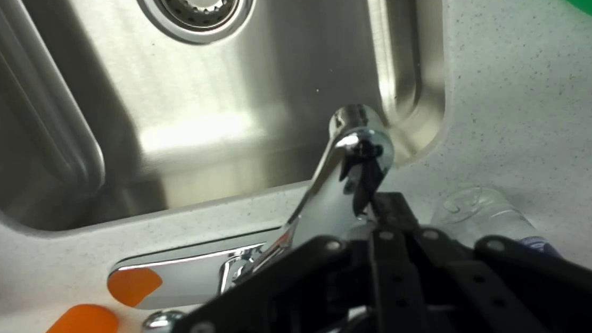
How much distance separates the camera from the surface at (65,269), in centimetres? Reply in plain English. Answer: In this image, the depth of the surface at (65,269) is roughly 35.8 centimetres.
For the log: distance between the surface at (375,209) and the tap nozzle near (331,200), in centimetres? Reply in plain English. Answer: The surface at (375,209) and the tap nozzle near (331,200) sit about 2.2 centimetres from each other.
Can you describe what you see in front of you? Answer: I see a metal sink with a shiny chrome faucet on a light countertop, my dark gripper near the faucet, a clear plastic item to the right, and an orange object at the lower left.
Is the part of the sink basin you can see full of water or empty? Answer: Empty
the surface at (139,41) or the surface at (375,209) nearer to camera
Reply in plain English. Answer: In this photo, of the surface at (139,41) and the surface at (375,209), the one closer to the camera is the surface at (375,209).
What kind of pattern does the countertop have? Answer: Small speckles on a pale surface
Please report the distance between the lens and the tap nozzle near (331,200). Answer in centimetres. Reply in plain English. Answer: From the lens, the tap nozzle near (331,200) is about 16.8 centimetres away.
